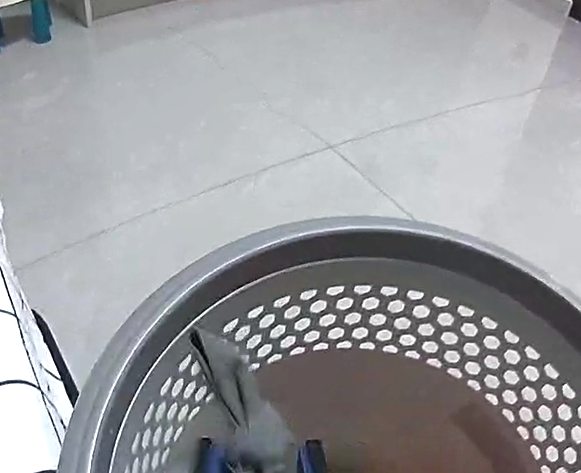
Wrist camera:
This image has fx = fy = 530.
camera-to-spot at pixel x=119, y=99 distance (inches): 47
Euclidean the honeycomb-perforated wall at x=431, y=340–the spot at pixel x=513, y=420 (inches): 3
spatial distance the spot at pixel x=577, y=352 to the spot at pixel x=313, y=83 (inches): 45
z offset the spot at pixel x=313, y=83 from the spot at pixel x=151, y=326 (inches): 44
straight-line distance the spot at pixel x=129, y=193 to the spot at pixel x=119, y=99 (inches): 14
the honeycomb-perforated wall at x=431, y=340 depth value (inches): 11
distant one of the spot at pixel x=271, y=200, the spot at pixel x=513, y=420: spot at pixel x=271, y=200
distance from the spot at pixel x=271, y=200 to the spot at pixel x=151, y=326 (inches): 31
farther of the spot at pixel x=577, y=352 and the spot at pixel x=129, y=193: spot at pixel x=129, y=193
